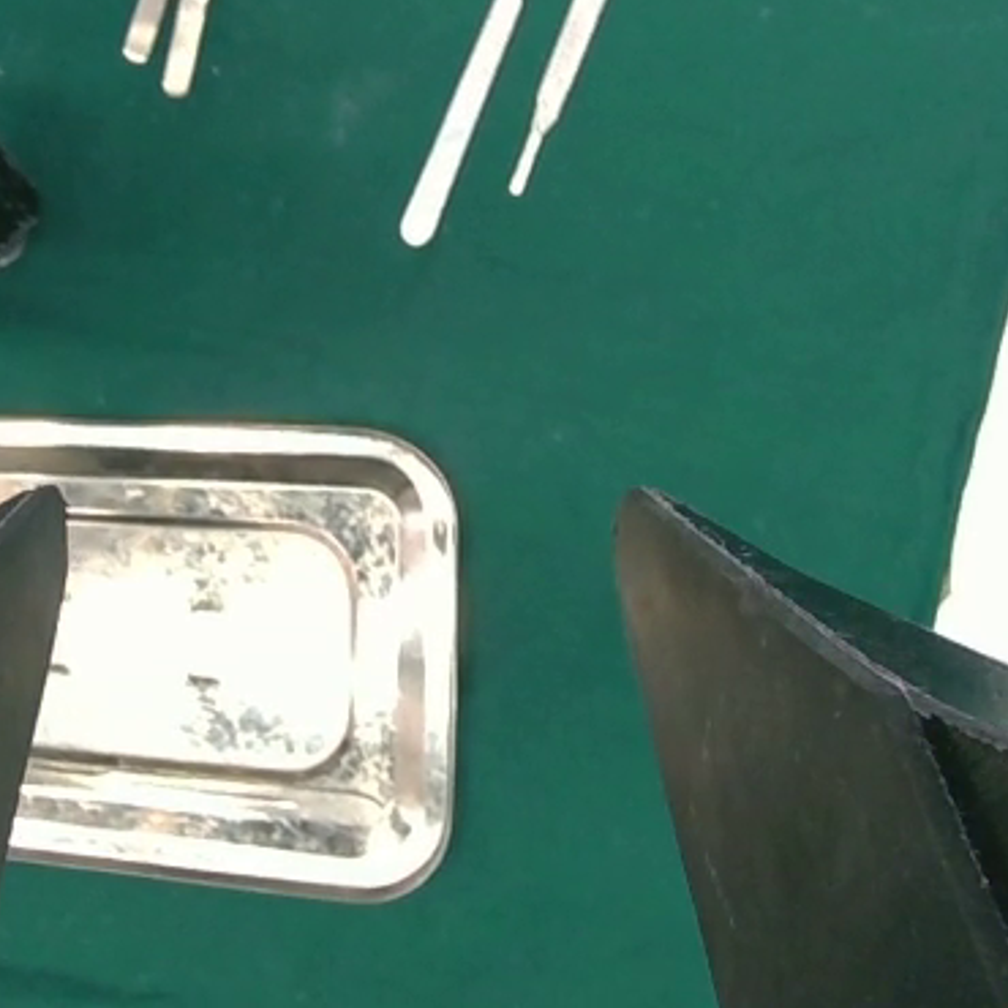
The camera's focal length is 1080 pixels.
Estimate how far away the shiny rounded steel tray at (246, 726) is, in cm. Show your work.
Physical size ≈ 16.4 cm
Edge pixels: (133, 869), (148, 425)
Size in the image = √((148 - 133)² + (869 - 425)²) = 444 px
Distance = focal length × physical size / size in the image = 1080 × 16.4 / 444 = 39.9 cm
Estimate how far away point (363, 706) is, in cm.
38.1
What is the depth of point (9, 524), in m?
0.127
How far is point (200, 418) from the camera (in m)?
0.397
